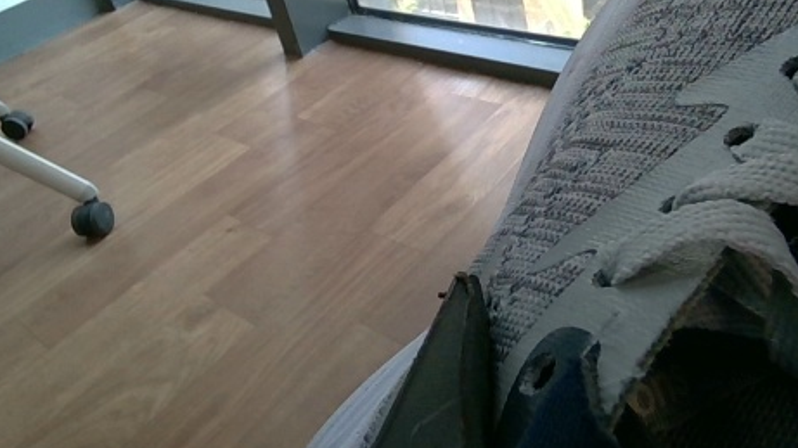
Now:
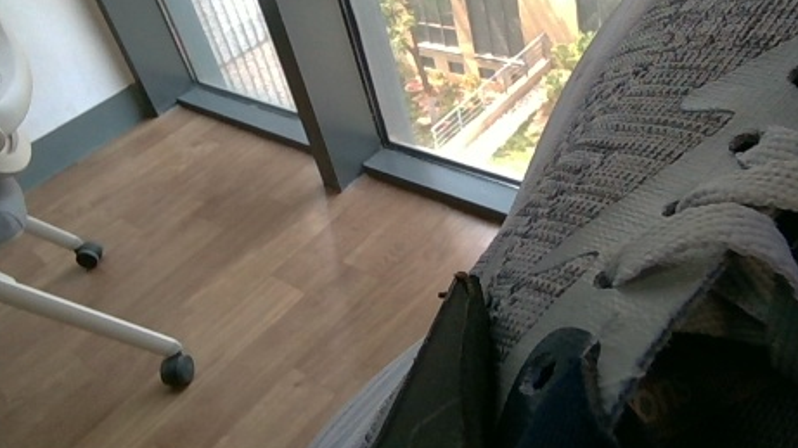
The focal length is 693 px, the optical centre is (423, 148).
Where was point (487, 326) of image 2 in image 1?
on the gripper
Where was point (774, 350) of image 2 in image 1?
on the gripper
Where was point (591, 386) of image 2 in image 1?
on the gripper
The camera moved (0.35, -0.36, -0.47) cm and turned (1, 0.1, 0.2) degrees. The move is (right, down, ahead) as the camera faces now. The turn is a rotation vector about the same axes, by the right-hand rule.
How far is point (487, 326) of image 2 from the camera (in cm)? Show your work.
In image 1: it moves with the camera, so can't triangulate
Estimated depth: about 8.7 cm
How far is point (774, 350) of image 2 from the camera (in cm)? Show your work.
In image 1: it moves with the camera, so can't triangulate
Estimated depth: about 7.8 cm
